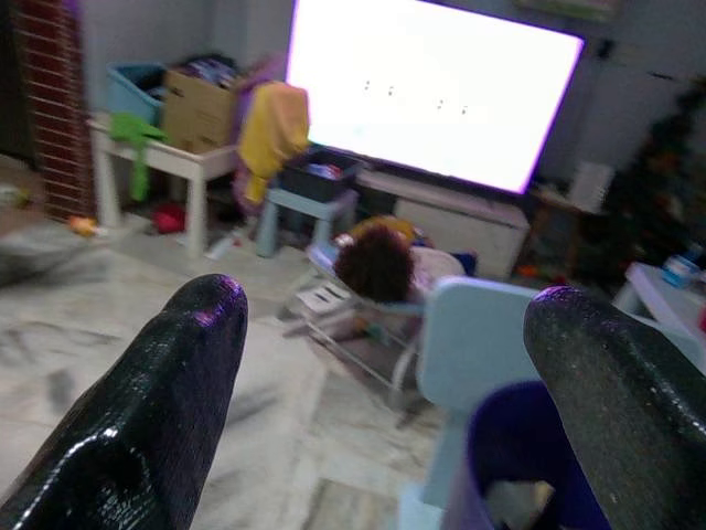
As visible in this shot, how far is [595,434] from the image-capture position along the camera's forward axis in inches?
3.01

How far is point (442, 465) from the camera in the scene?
69.9cm

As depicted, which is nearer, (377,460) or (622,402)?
(622,402)

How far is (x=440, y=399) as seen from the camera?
0.565 m

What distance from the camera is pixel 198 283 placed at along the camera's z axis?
0.307 feet

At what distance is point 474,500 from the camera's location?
31.6cm

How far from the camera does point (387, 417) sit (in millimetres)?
1068

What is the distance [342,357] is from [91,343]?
0.622 m

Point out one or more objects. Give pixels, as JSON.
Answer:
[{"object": "bin", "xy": [513, 443]}]

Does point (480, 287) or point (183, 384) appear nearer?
point (183, 384)

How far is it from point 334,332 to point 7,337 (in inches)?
31.35

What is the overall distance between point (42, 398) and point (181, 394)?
3.598 ft

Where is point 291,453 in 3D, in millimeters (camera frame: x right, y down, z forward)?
(-139, 405, 953)

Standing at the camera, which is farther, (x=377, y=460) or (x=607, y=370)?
(x=377, y=460)

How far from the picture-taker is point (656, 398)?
6.4 cm

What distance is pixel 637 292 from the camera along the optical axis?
113.7 centimetres

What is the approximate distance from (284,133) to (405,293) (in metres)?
0.813

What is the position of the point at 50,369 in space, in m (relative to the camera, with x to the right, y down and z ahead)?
(-0.681, 0.234, 0.985)
